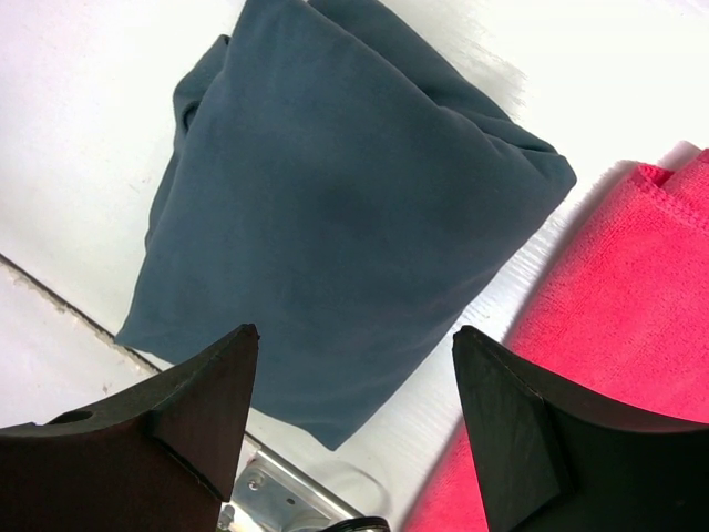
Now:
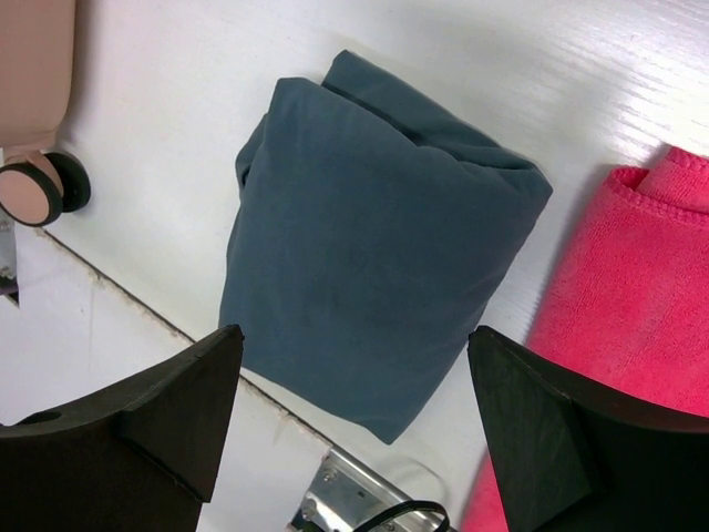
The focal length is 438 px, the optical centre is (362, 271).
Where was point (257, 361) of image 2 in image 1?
[179, 351]
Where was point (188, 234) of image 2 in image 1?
[90, 184]
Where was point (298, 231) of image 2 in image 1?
[258, 196]
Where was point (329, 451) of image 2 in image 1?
[256, 453]
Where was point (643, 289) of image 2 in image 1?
[645, 300]
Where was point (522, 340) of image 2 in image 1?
[503, 344]
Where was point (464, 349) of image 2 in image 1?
[437, 350]
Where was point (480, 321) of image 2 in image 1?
[460, 321]
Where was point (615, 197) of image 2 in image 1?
[643, 198]
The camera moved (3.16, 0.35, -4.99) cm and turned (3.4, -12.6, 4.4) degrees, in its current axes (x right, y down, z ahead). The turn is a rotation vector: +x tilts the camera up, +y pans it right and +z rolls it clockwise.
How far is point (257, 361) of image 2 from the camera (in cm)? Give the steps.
Match in image 1: (179, 351)
Lens distortion: small
Corrected for the turn = (179, 351) rotated by (-3.4, 12.6, -4.4) degrees = (290, 382)
Disparity in x = 290 − 257 = 33 px
Pixels from centre = 290 − 362 = -72 px
Depth = (focal length × move right − pixels from centre × move ahead) ÷ disparity = (438 × 3.16 − (-72) × (-4.99)) ÷ 33 = (1384.08 − 359.28) ÷ 33 = 1024.8 ÷ 33 = 31.1 cm
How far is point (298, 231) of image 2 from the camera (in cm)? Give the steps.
Match in image 1: (258, 196)
Lens distortion: small
Corrected for the turn = (258, 196) rotated by (-3.4, 12.6, -4.4) degrees = (352, 229)
Disparity in x = 352 − 298 = 54 px
Pixels from centre = 352 − 362 = -10 px
Depth = (focal length × move right − pixels from centre × move ahead) ÷ disparity = (438 × 3.16 − (-10) × (-4.99)) ÷ 54 = (1384.08 − 49.9) ÷ 54 = 1334.18 ÷ 54 = 24.7 cm
